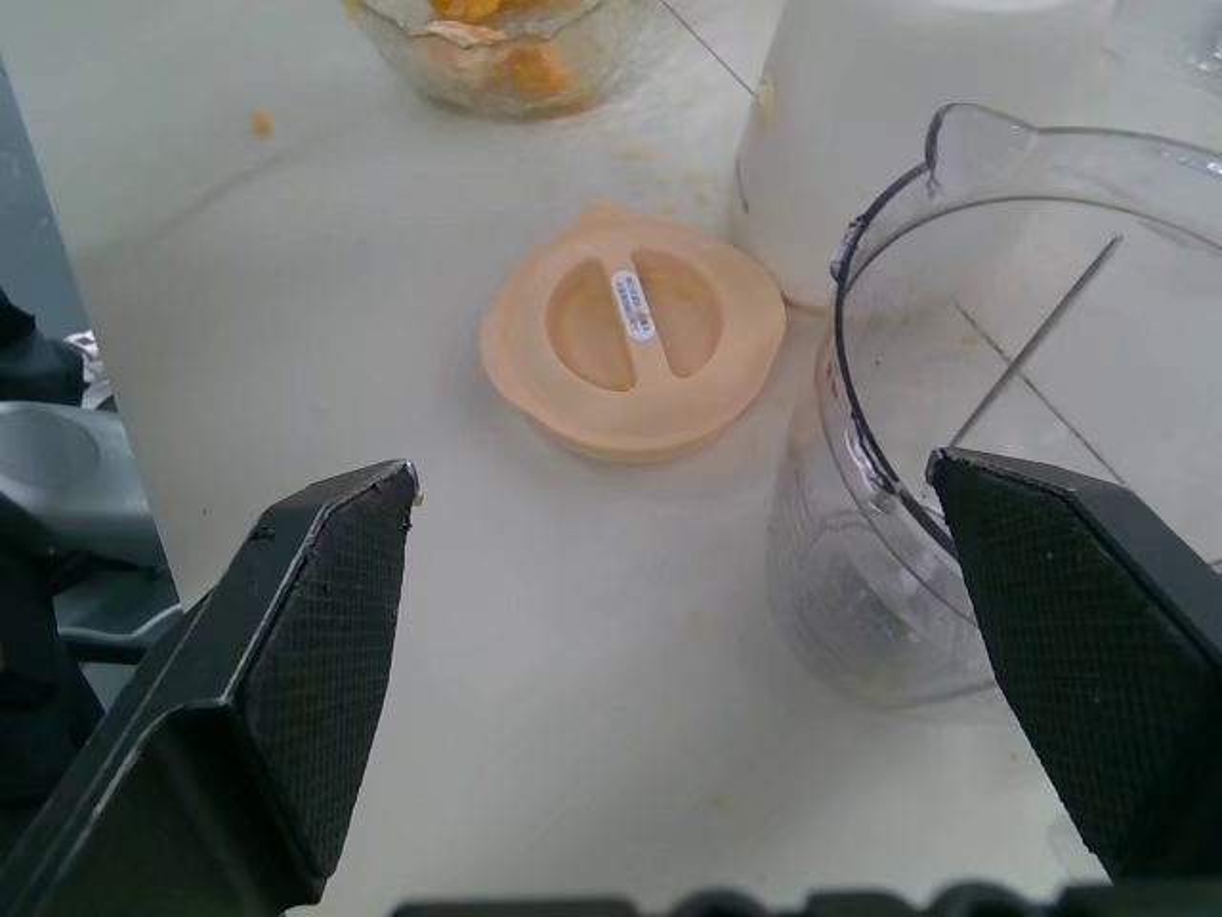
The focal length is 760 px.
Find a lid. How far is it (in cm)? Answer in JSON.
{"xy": [634, 335], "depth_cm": 31.4}
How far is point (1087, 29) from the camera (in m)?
0.24
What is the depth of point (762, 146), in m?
0.31
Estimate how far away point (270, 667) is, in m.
0.06
